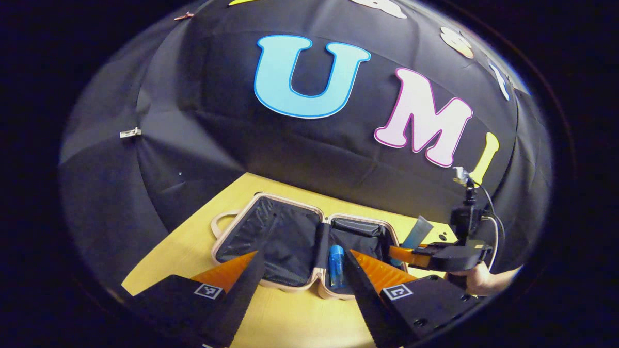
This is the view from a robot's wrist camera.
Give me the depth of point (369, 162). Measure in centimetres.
54.1 centimetres.
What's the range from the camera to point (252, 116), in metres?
0.509 metres.
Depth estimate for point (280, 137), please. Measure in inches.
21.6 inches.
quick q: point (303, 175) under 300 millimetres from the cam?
No.
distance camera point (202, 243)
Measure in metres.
0.345 metres.
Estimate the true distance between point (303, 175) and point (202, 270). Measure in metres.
0.514 metres.
